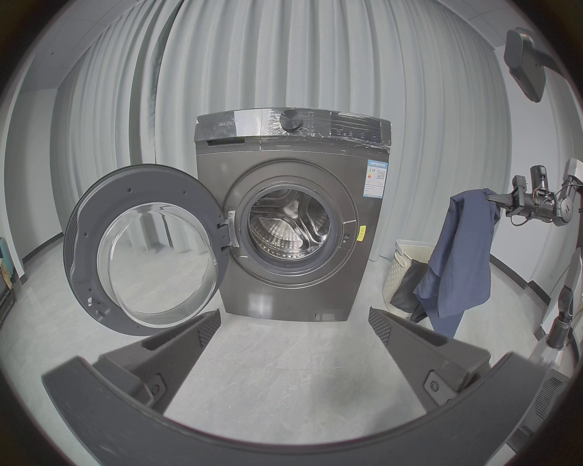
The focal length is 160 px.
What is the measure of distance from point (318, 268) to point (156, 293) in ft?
3.13

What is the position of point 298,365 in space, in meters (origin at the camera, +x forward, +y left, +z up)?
(0.499, -0.030, -0.519)

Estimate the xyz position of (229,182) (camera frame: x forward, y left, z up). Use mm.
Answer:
(450, 187, 151)

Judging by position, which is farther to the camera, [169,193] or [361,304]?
[361,304]

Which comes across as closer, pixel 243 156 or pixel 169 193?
pixel 169 193

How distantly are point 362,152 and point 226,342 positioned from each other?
2.842 feet

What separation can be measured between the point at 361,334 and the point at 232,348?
580 mm

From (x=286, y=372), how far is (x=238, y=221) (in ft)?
1.93

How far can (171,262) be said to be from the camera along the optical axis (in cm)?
102.3

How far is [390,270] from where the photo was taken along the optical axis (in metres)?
0.79

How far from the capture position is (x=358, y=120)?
36.1 cm

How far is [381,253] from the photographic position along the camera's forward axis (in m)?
1.23

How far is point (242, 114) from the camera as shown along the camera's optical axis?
0.37 metres

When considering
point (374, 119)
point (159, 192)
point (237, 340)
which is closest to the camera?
point (159, 192)

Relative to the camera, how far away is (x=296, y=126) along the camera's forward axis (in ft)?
1.19

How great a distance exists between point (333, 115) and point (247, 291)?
0.69 metres

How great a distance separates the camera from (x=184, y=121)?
0.78 m

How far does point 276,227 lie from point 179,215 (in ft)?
1.70

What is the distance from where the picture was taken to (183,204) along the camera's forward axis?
33.9 centimetres

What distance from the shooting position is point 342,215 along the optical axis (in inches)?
18.89

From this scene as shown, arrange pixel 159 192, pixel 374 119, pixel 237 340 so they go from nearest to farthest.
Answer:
pixel 159 192 → pixel 374 119 → pixel 237 340

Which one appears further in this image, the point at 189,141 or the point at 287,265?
the point at 189,141

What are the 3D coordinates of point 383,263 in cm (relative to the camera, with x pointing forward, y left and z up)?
(116.9, -75.4, -25.7)
